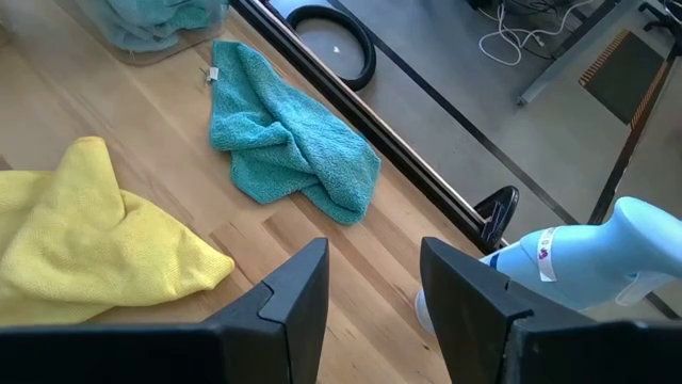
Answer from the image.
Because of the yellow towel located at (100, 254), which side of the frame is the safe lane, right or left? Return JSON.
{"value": "right"}

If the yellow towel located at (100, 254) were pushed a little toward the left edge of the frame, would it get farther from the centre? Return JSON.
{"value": "yes"}

